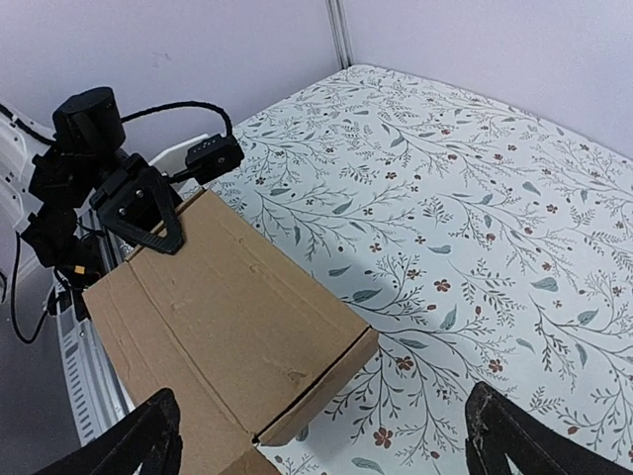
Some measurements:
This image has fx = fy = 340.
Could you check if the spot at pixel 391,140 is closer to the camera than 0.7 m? Yes
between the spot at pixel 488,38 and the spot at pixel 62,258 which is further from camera The spot at pixel 488,38
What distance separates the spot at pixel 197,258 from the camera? 0.228 m
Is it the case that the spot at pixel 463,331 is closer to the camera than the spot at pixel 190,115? Yes
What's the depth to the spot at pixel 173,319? 0.204 m
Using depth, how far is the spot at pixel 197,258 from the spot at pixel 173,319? 0.047 m
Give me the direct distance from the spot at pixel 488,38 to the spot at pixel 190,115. 0.629 m
